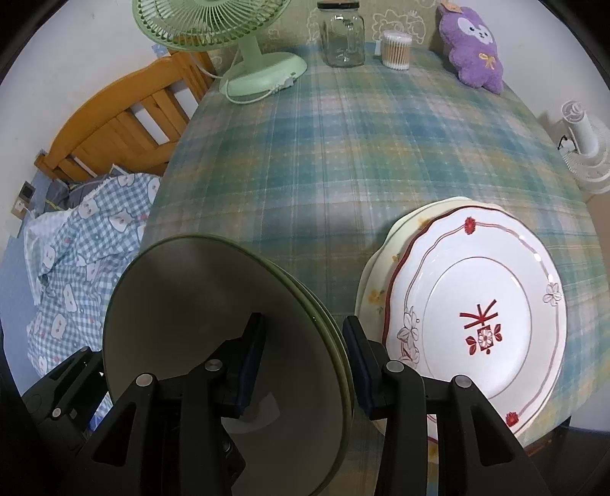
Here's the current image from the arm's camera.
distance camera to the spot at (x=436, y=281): 14.9 cm
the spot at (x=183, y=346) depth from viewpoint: 11.9 cm
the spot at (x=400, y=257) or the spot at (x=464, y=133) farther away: the spot at (x=464, y=133)
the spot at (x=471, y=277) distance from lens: 14.7 cm
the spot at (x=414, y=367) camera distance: 12.0 cm
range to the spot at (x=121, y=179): 58.6 cm
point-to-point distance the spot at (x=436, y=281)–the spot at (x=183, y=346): 17.2 cm
